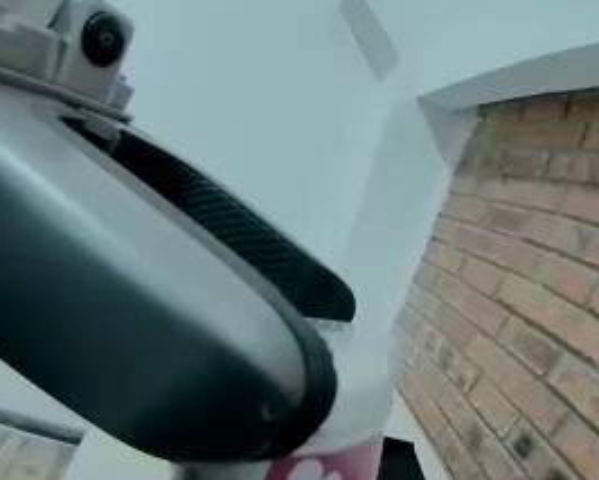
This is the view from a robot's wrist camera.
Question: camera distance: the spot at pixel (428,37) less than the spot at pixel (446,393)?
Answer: no

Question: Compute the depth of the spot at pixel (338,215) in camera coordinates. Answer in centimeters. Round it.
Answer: 91cm

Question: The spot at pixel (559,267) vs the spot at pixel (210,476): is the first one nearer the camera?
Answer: no

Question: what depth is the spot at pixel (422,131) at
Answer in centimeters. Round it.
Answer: 82cm

